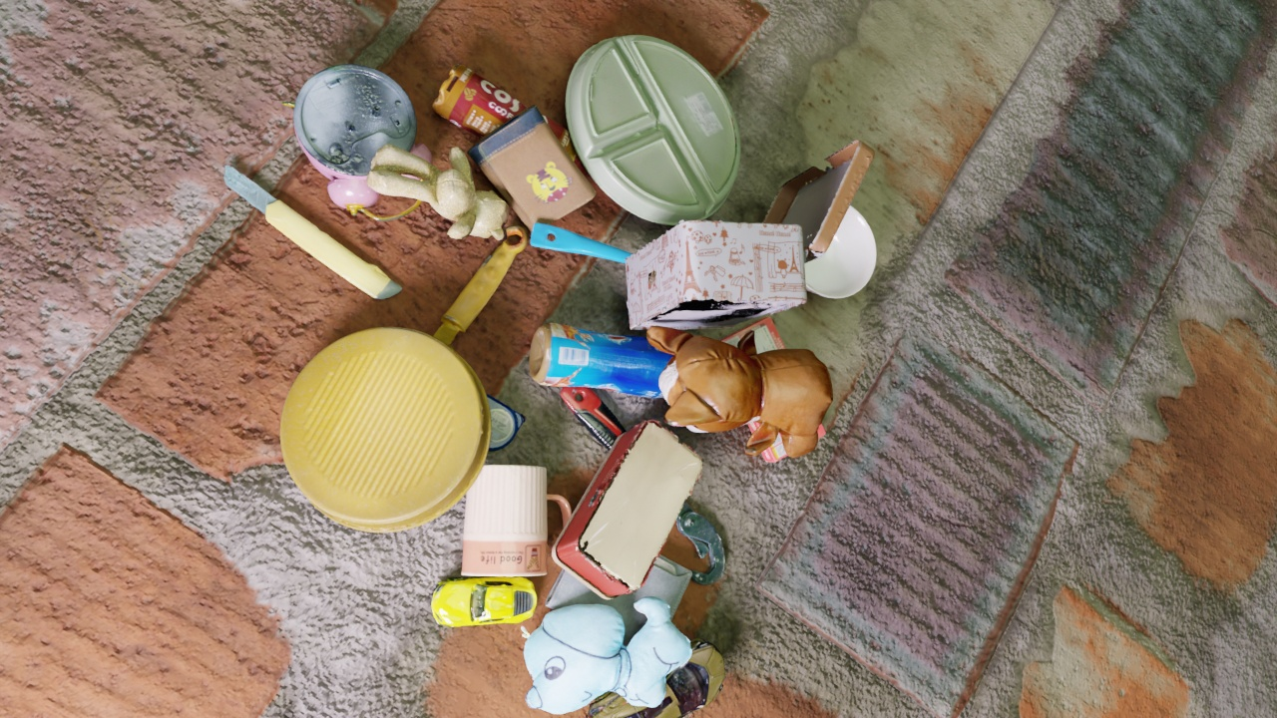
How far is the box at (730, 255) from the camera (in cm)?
93.9
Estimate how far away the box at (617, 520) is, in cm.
92.0
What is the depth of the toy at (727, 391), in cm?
95.1
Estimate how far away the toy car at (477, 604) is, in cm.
91.5
